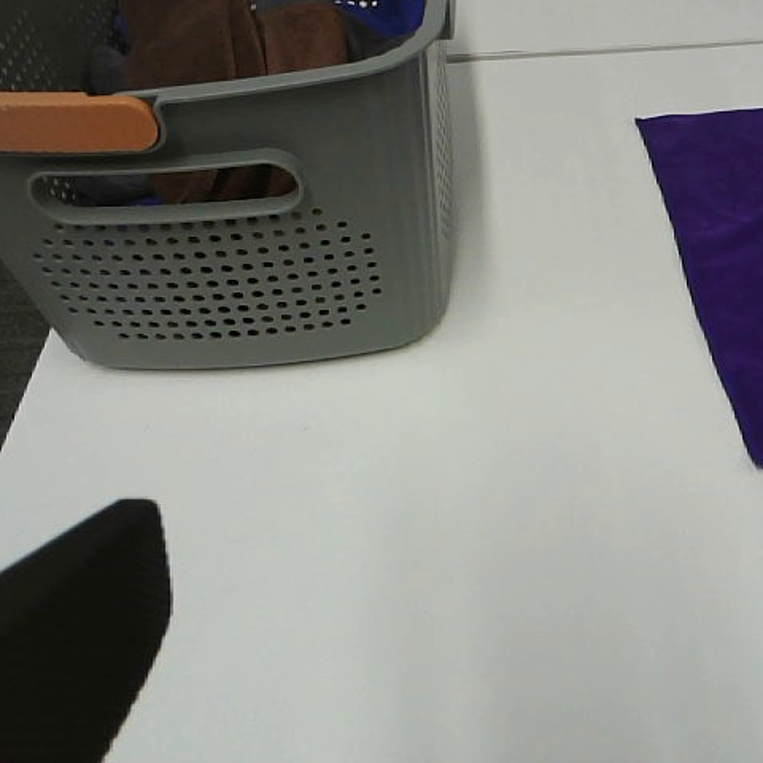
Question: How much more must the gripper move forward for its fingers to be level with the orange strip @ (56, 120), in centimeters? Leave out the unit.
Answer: 23.0

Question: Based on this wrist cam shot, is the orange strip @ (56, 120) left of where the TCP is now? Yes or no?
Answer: Yes.

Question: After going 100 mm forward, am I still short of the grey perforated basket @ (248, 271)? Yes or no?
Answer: Yes.

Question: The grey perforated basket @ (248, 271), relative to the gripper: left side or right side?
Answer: left

